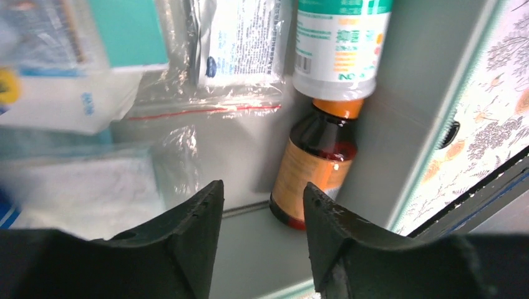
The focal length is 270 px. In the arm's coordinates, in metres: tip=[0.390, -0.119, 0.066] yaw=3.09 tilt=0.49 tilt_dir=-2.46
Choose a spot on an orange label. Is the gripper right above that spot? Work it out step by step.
Orange label: at (315, 168)
Spot straight below the gripper: (239, 150)
Error right in the image ≈ 0.036 m
Error up in the image ≈ 0.001 m
Image right, in the arm's axes = (cos(yaw), sin(yaw)) = (cos(3.09), sin(3.09)) = (-0.999, 0.052)
Image up, in the arm's axes = (-sin(yaw), cos(yaw)) = (-0.052, -0.999)
Move = error right × image right + error up × image up = 0.036 × (-0.999, 0.052) + 0.001 × (-0.052, -0.999) = (-0.036, 0.001) m
New position = tip + move = (0.390, -0.119) + (-0.036, 0.001) = (0.354, -0.118) m
Distance to move = √((-0.036)² + 0.001²) = 0.036 m
Lined up (within 0.02 m)? 0.036 ≥ 0.02, so no
